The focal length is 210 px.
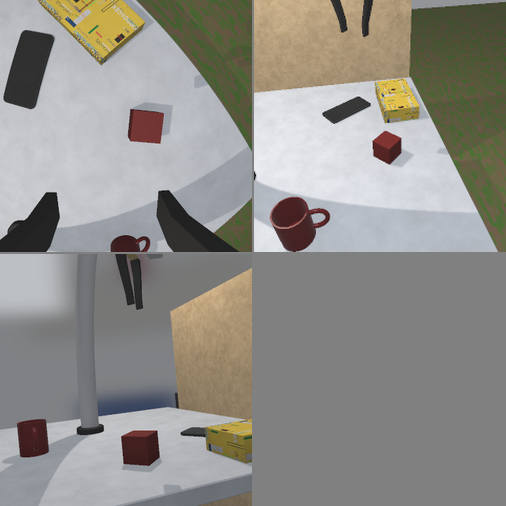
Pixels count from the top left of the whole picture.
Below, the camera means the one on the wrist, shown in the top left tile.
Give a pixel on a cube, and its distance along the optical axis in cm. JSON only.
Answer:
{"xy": [145, 126], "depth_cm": 37.7}

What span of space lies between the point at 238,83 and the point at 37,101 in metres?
1.238

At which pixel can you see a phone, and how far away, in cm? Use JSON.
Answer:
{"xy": [28, 68], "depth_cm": 39.3}

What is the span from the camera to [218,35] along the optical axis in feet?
3.846

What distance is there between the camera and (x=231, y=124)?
449mm

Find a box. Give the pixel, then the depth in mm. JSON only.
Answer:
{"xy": [96, 24], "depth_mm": 355}

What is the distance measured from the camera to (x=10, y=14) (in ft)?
1.251

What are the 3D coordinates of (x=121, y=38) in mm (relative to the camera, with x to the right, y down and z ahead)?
(-7, -159, 361)

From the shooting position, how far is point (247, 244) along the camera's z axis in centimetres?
138.6

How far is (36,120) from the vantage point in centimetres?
41.5

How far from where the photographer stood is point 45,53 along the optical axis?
1.287 ft

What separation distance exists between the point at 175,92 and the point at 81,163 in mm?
247

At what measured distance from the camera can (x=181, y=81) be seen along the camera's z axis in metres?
0.429

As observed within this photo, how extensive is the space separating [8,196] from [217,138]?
504 millimetres

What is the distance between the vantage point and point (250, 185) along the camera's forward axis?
1.554 ft

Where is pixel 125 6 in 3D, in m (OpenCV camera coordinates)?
(0.002, -0.223, 0.354)
